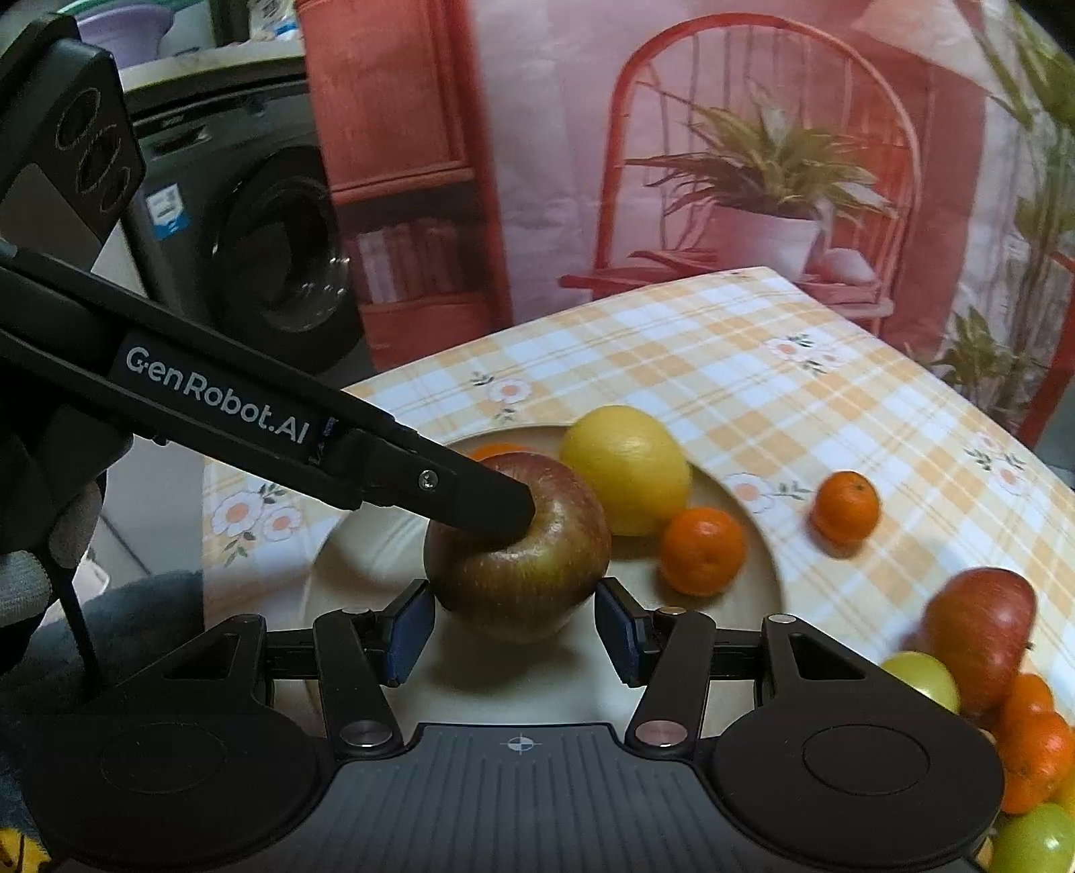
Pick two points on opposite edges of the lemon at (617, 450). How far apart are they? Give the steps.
Actual size: about 5.8 cm
Endpoints: (590, 412), (668, 520)
Size in pixels = sqrt((668 - 590)^2 + (520 - 412)^2) = 133 px
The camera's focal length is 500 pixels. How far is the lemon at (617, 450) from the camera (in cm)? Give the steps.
Distance = focal length * actual size / size in pixels = 500 * 5.8 / 133 = 21.8 cm
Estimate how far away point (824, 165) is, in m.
0.415
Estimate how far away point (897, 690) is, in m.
0.054
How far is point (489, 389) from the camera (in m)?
0.340
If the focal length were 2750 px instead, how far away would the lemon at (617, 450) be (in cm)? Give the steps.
Distance = focal length * actual size / size in pixels = 2750 * 5.8 / 133 = 119.9 cm
